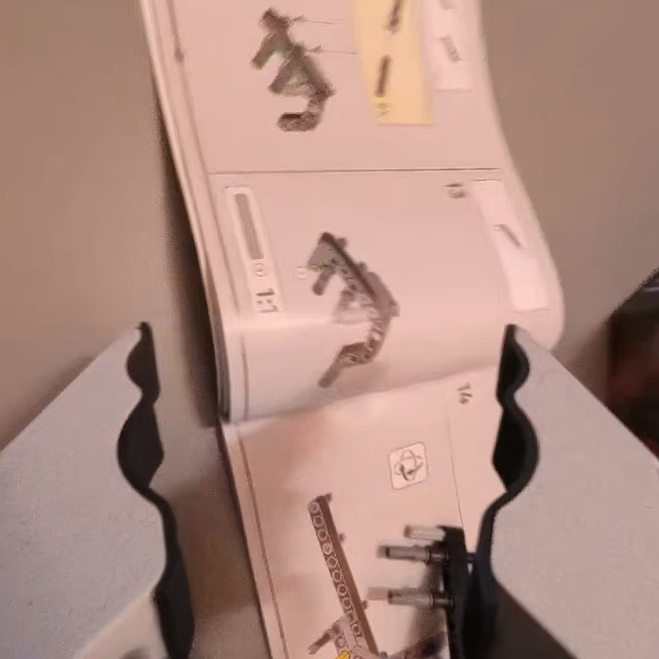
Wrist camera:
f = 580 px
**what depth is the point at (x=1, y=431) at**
0.174 metres.

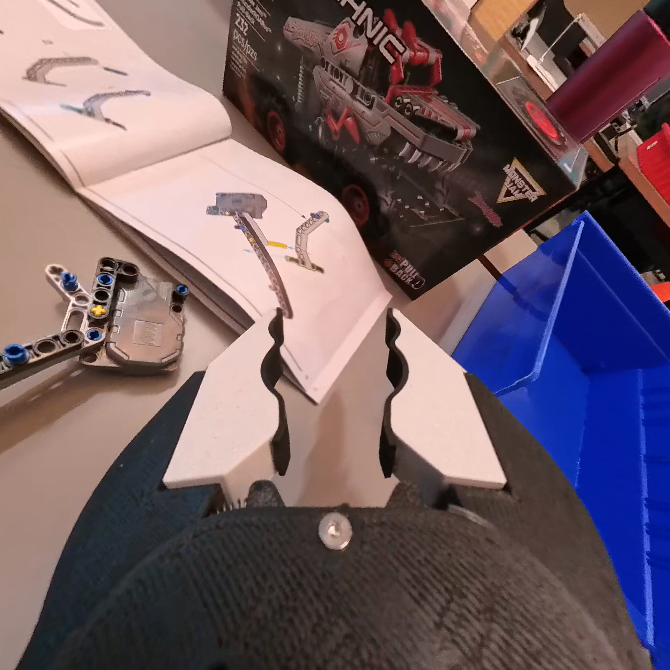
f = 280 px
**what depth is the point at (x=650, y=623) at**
0.187 metres.

